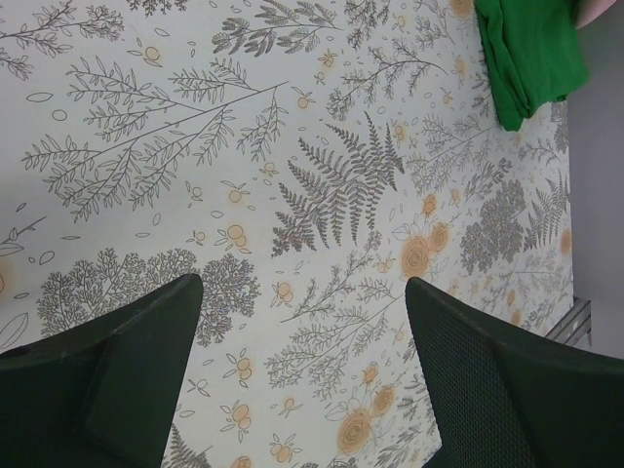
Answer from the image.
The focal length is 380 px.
Ignoring left-right and up-down, how far ahead of the fingers along the gripper's pointing direction is the green t-shirt at column 536, row 67? Report lengths in m.
Answer:
0.348
What direction, left or right, puts the gripper in line with the green t-shirt at column 536, row 67?
Answer:
right
